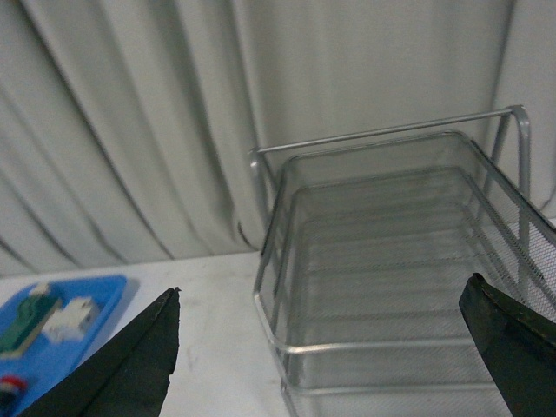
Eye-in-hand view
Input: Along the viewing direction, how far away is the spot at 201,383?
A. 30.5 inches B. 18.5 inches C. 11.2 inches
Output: B
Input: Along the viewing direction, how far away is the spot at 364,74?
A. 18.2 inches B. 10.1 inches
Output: A
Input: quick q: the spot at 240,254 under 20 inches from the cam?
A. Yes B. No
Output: B
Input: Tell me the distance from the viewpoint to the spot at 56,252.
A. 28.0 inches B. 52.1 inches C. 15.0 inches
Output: A
